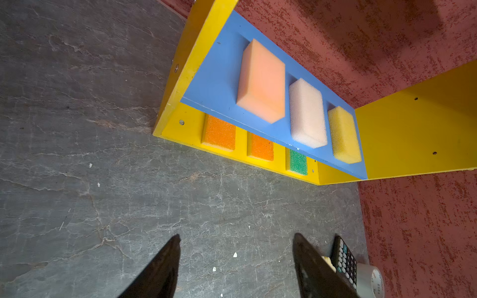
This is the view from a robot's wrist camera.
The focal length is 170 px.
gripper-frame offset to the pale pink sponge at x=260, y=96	right by 3.6 cm; up by 4.3 cm; forward by 17.4 cm
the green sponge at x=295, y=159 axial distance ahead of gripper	34.3 cm
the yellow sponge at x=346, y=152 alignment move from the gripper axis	right by 23.5 cm; down by 7.8 cm
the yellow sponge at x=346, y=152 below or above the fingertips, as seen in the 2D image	above
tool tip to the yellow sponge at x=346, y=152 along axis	24.6 cm
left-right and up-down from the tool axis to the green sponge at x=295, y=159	right by 17.1 cm; down by 15.1 cm
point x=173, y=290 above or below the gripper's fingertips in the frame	below
